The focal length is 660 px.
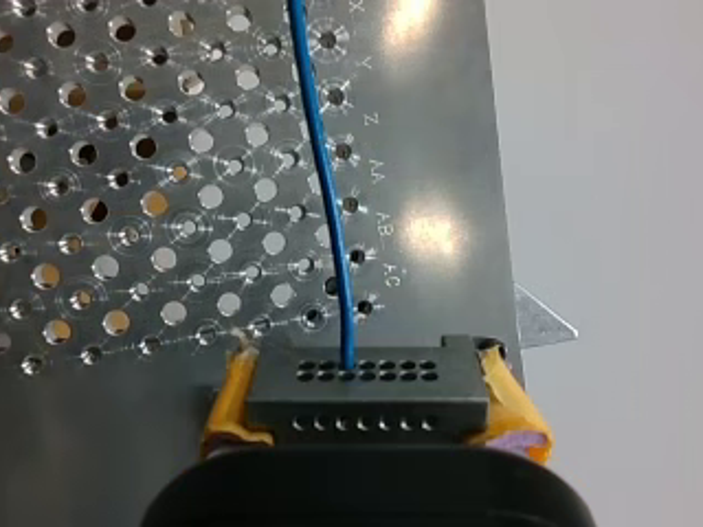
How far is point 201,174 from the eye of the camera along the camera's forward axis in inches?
9.43

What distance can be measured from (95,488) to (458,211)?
17.0 centimetres

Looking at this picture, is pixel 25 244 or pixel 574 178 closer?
pixel 25 244

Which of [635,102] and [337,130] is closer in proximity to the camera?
[337,130]

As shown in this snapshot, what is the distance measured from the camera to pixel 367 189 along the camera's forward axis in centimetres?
25.1

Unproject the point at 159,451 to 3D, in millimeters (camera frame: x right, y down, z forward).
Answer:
(-71, 70, 244)

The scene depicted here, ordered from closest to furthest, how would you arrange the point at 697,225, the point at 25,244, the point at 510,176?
the point at 25,244 < the point at 510,176 < the point at 697,225

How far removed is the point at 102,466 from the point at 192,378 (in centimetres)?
4.5

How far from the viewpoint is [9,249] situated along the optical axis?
0.231 meters

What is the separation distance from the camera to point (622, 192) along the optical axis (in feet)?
0.965

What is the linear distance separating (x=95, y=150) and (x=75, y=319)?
60 mm

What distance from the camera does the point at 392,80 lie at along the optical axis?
0.819 feet

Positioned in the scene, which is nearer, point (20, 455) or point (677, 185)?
point (20, 455)

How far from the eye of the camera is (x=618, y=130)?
0.956 feet

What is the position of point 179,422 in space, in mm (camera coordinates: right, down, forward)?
(-64, 59, 245)

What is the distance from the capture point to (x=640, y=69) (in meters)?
0.291

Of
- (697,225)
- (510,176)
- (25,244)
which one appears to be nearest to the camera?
(25,244)

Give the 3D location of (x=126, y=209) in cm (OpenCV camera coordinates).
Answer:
(-8.0, -1.9, 23.6)

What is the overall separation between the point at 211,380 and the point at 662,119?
0.224 metres

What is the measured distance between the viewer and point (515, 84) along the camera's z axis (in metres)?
0.280

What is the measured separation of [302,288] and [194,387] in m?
0.054

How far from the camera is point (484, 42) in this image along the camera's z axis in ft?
0.837

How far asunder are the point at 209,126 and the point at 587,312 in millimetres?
181
